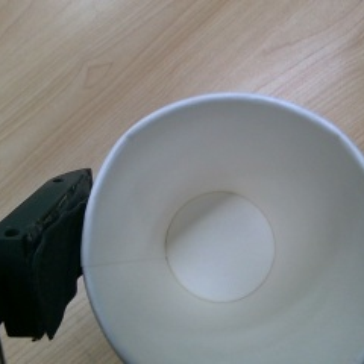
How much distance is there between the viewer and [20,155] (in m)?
0.182

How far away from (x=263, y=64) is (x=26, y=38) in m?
0.140

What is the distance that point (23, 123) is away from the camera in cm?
18.6

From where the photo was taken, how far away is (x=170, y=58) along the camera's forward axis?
18.8cm

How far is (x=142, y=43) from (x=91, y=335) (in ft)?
0.522

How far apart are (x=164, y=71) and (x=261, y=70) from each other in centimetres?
5.5

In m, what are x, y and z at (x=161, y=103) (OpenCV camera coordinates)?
(-0.011, -0.043, 0.183)

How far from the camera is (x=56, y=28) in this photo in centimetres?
19.8

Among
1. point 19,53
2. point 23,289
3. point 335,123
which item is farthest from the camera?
point 19,53

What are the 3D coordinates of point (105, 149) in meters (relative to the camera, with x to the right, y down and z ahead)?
(-0.041, -0.018, 0.179)

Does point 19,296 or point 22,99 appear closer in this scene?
point 19,296

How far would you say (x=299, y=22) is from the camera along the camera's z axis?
18.8cm

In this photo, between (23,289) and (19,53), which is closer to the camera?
(23,289)

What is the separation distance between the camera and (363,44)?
0.182 meters

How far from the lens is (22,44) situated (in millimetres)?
197

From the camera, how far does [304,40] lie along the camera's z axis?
0.607ft

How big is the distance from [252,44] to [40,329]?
175 millimetres
